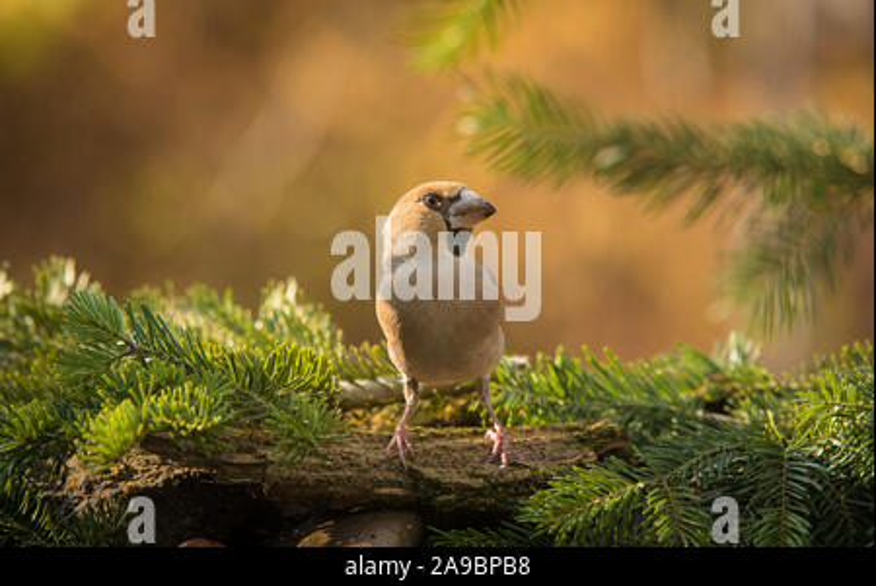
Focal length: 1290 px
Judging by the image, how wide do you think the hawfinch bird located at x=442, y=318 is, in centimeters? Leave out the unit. 6.8
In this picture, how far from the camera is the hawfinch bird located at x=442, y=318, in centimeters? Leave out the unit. 70.8
